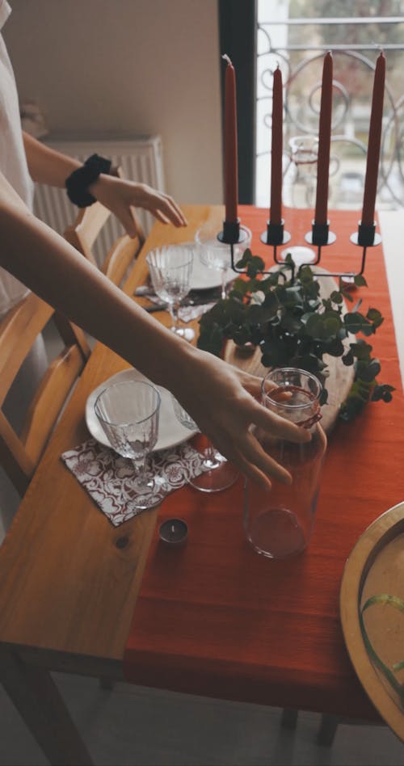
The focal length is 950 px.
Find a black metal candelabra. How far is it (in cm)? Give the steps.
Location: (311, 238)
Edges: (217, 238), (379, 243)
Size in the image = sqrt((379 - 217)^2 + (243 - 238)^2) = 162 px
True size ≈ 23.0 cm
Depth = focal length * true size / size in the image = 950 * 23.0 / 162 = 134.9 cm
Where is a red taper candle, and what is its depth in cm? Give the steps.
Location: (324, 143)
Edges: (321, 224), (329, 51)
Size in the image = sqrt((329 - 321)^2 + (224 - 51)^2) = 173 px
True size ≈ 23.1 cm
Depth = focal length * true size / size in the image = 950 * 23.1 / 173 = 126.8 cm
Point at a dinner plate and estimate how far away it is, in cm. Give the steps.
Location: (165, 421)
Edges: (88, 397), (196, 431)
Size in the image = sqrt((196 - 88)^2 + (431 - 397)^2) = 113 px
True size ≈ 16.8 cm
Depth = focal length * true size / size in the image = 950 * 16.8 / 113 = 141.2 cm
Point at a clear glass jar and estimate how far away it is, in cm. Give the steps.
Location: (302, 461)
Edges: (276, 557), (299, 369)
Size in the image = sqrt((299 - 276)^2 + (557 - 369)^2) = 189 px
True size ≈ 24.6 cm
Depth = focal length * true size / size in the image = 950 * 24.6 / 189 = 123.7 cm
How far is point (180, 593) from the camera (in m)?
1.196
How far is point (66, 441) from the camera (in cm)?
140.1
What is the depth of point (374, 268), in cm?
176.2
